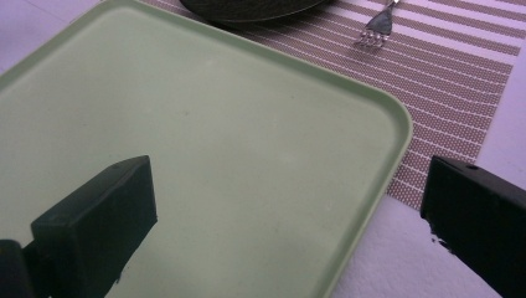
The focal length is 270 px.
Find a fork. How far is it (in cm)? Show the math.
Position in the image: (375, 34)
Edges: (371, 18), (391, 30)
Size in the image = √((391 − 371)² + (30 − 18)²) = 23 px
True size ≈ 2.2 cm
Distance = focal length × true size ÷ size in the image = 270 × 2.2 ÷ 23 = 25.8 cm
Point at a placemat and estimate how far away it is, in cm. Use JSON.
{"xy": [441, 65], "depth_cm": 22.6}
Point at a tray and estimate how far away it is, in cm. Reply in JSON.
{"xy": [273, 139], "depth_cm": 21.0}
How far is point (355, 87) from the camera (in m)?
0.214
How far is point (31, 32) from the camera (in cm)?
34.1
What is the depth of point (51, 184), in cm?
22.0
